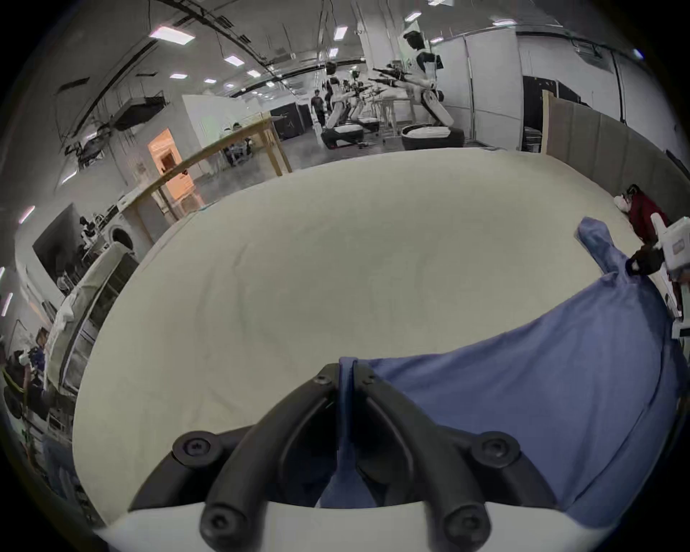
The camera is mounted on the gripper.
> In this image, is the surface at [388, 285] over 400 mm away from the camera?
no
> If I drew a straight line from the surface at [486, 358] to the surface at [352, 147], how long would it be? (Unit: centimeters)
The distance is about 351.0 cm.
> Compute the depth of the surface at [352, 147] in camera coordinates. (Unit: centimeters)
The surface at [352, 147] sits about 289.3 cm away.
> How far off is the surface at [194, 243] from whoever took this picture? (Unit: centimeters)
That's 48.1 cm.
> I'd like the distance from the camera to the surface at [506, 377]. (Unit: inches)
Maybe 4.6 in.
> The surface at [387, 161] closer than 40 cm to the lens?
no
